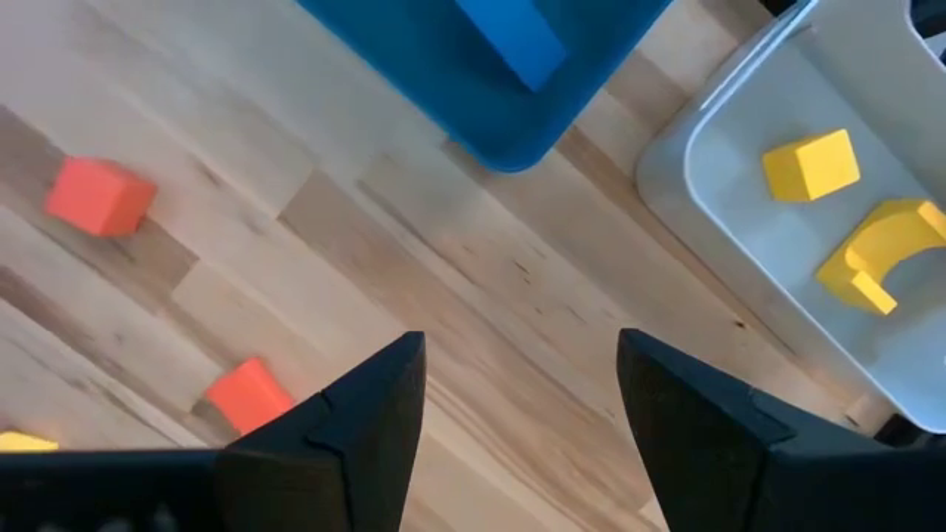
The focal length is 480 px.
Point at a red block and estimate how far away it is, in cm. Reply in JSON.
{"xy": [99, 198], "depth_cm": 23.7}
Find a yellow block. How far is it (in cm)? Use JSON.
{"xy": [813, 169], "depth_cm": 25.3}
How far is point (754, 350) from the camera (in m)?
0.301
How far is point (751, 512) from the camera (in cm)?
6.1
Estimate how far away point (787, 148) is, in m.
0.265
